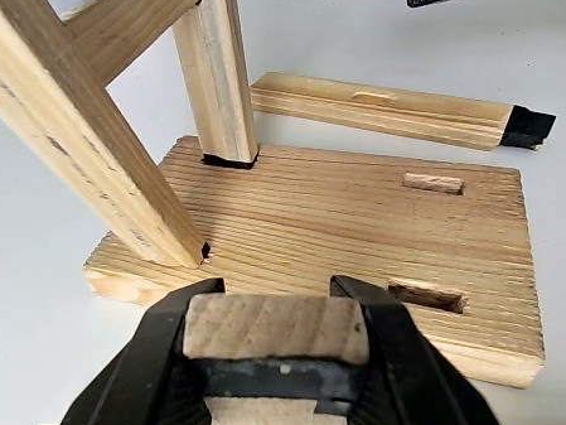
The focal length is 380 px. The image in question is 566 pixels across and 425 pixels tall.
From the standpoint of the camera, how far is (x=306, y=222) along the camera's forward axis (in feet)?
0.738

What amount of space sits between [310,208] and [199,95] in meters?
0.099

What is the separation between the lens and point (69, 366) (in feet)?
0.616

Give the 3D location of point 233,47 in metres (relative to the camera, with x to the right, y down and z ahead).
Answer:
(-0.028, -0.091, 0.228)

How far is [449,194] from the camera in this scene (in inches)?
9.32

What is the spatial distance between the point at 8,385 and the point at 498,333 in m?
0.240

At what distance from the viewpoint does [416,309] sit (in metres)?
0.181

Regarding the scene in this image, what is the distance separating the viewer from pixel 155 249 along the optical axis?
7.58 inches

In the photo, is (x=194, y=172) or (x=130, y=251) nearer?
(x=130, y=251)

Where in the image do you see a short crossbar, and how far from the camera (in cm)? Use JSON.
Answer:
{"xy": [277, 331], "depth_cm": 6.6}

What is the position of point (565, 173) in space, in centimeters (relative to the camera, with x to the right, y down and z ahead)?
(19.4, -2.6, 27.8)

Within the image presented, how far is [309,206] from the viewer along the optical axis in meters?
0.234

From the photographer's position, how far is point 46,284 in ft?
0.748

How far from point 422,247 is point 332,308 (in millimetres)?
153

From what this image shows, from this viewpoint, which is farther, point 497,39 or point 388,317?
point 497,39

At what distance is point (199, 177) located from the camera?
0.261 meters

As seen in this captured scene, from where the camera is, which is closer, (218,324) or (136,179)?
(218,324)

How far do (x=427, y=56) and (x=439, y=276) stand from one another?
0.291 metres
